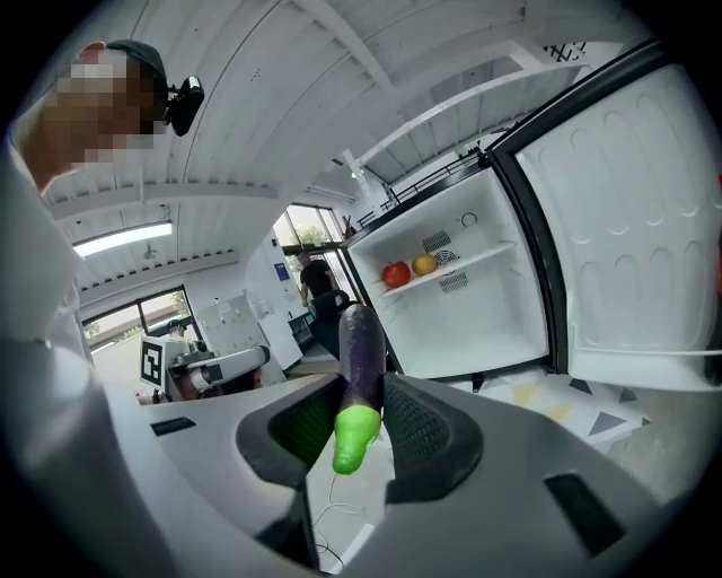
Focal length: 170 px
> So how far away from us is the spot at pixel column 362, row 159 in this picture? Use a full sentence.
The distance from the camera to the spot at pixel column 362, row 159 is 94 centimeters.
> What's the range from the camera to the eggplant at column 362, row 350? Use a full sentence.
The distance between the lens and the eggplant at column 362, row 350 is 10 centimeters.
> Quick one: depth of the spot at pixel column 230, row 216? Use a full sentence.
From where the picture was taken, the spot at pixel column 230, row 216 is about 205 centimeters away.
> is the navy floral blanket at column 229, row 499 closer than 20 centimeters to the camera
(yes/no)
No navy floral blanket in view, so I can't say.
